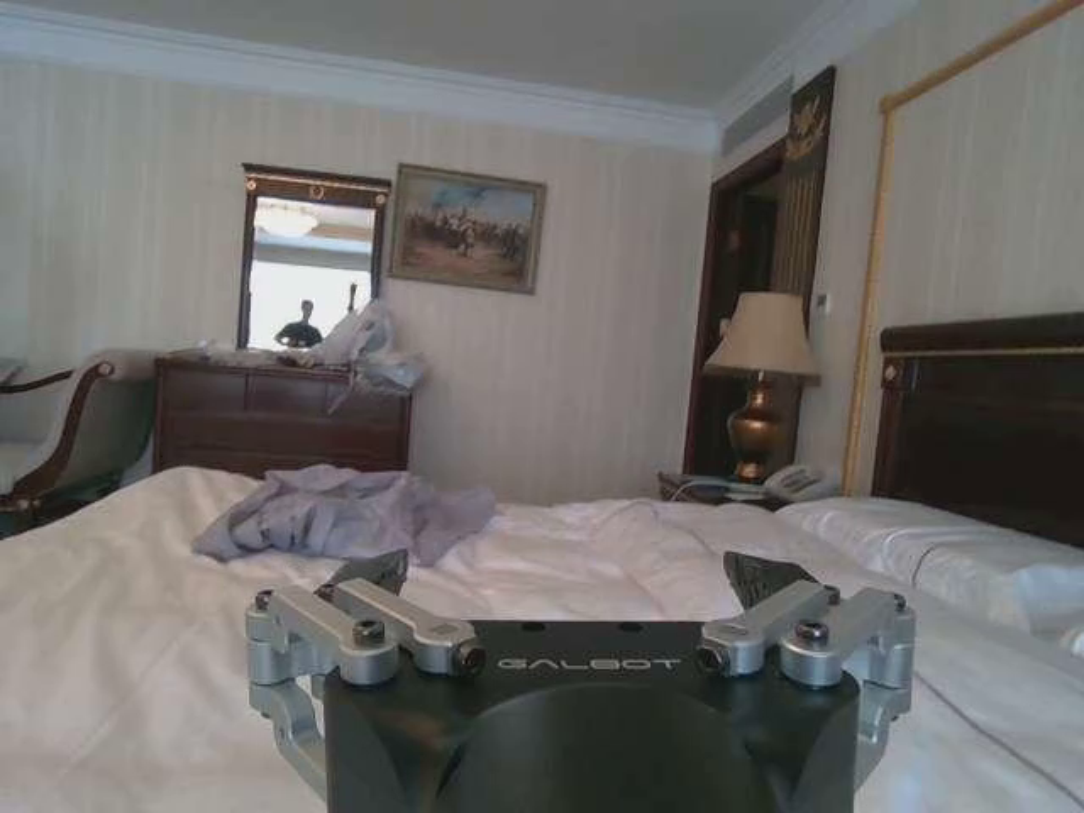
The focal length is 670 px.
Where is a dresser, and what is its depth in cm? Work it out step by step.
Location: (249, 422)
Edge pixels: (156, 412), (408, 429)
Span in pixels = sqrt((408 - 156)**2 + (429 - 412)**2) = 253 px
True span ~ 112.4 cm
Distance = focal length * true span / span in pixels = 670 * 112.4 / 253 = 297.7 cm
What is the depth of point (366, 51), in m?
3.309
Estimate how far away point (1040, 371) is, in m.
1.553
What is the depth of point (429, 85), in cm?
351.0
